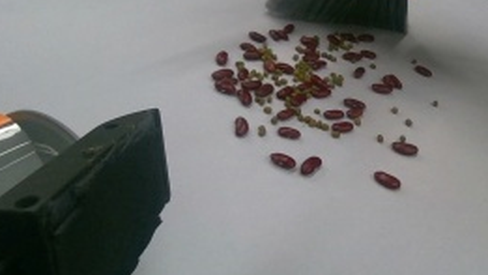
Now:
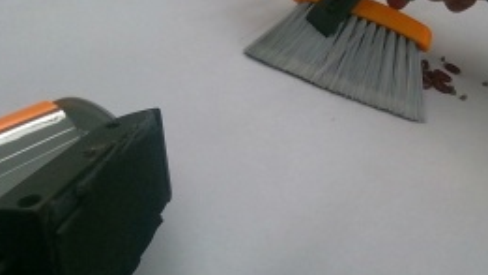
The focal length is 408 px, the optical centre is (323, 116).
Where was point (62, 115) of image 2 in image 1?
[17, 128]
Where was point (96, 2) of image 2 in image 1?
[58, 8]
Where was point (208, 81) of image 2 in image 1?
[175, 89]
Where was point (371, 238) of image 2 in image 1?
[340, 247]
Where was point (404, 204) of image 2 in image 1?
[375, 211]
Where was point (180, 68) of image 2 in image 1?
[146, 76]
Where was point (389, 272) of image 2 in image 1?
out of view
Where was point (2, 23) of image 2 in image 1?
out of view
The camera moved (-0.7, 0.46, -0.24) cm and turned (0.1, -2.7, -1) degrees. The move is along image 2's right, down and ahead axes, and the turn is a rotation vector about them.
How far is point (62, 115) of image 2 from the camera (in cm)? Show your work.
In image 1: (17, 128)
Lens distortion: small
Without the rotation = (17, 128) rotated by (-0.1, 2.7, 1) degrees = (46, 123)
Disparity in x = 46 - 62 = -16 px
Pixels from centre = 46 - 323 = -277 px
Depth = (focal length * move right - pixels from centre * move ahead) / disparity = (408 * (-0.7) - (-277) * (-0.24)) / (-16) = (-285.6 - 66.48) / (-16) = -352.08 / (-16) = 22.0 cm
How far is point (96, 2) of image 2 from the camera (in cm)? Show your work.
In image 1: (58, 8)
Lens distortion: small
Without the rotation = (58, 8) rotated by (-0.1, 2.7, 1) degrees = (86, 8)
Disparity in x = 86 - 96 = -10 px
Pixels from centre = 86 - 323 = -237 px
Depth = (focal length * move right - pixels from centre * move ahead) / disparity = (408 * (-0.7) - (-237) * (-0.24)) / (-10) = (-285.6 - 56.88) / (-10) = -342.48 / (-10) = 34.2 cm
